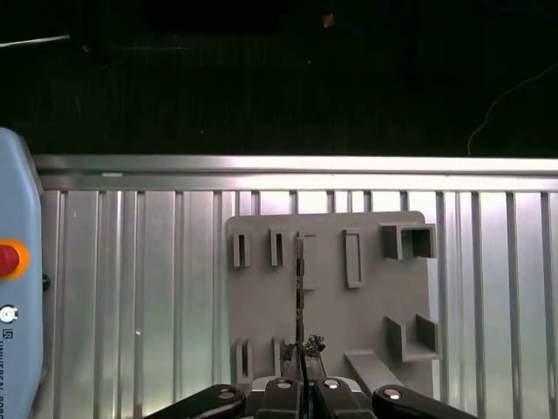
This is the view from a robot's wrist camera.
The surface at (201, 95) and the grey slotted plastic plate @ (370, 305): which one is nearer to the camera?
grey slotted plastic plate @ (370, 305)
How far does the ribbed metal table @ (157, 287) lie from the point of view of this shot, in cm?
35.3
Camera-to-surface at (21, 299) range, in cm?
31.2
